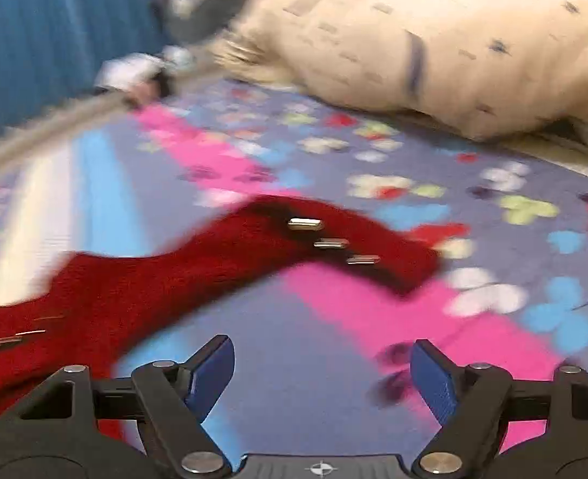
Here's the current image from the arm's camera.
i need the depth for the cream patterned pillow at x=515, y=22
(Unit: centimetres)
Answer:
42.3 cm
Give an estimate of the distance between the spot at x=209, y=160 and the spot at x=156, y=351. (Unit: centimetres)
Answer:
48.7 cm
